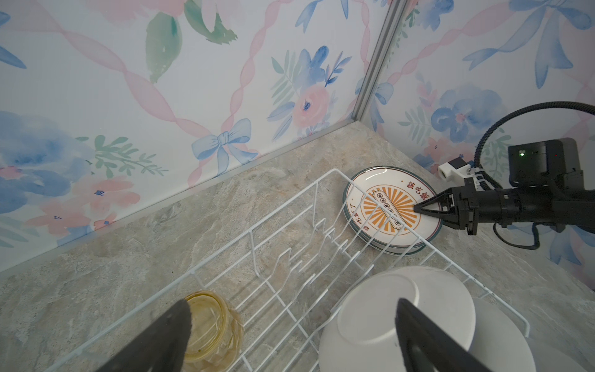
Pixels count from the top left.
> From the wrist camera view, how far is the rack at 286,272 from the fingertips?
11.8 in
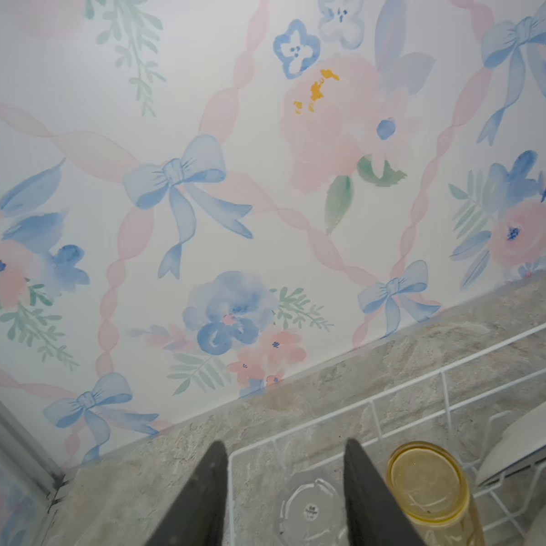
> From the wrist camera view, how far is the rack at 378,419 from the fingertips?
15.3 in
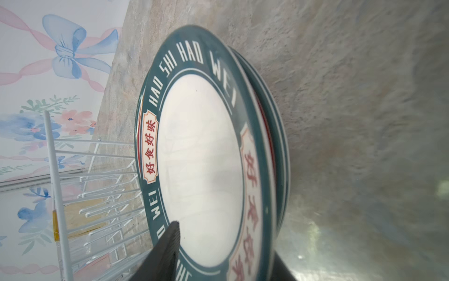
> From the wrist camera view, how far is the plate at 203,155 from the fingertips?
2.5 in
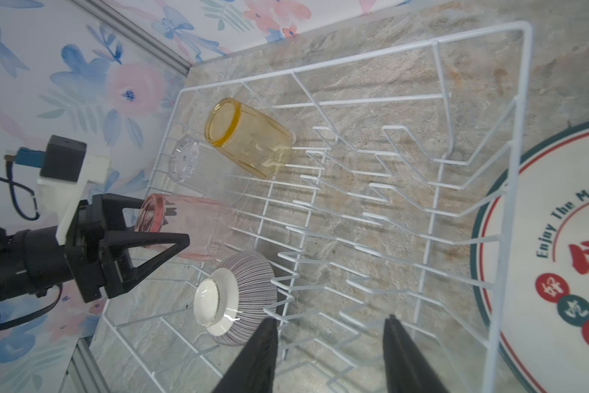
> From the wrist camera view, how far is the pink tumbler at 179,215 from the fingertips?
11.8 in
